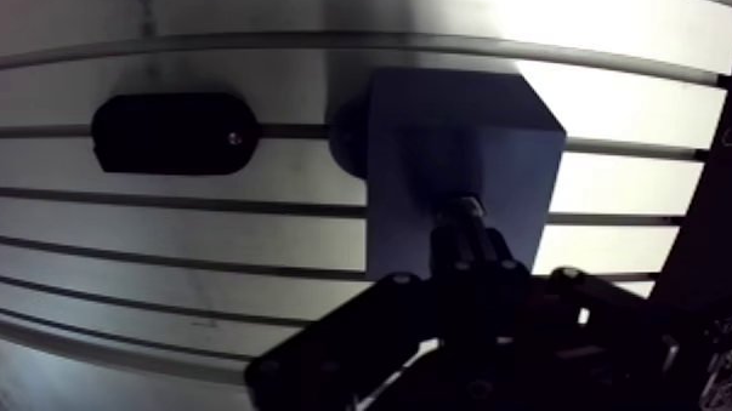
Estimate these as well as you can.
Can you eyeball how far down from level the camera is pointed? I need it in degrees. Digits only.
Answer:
56
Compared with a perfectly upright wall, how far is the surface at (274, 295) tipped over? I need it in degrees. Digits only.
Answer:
90
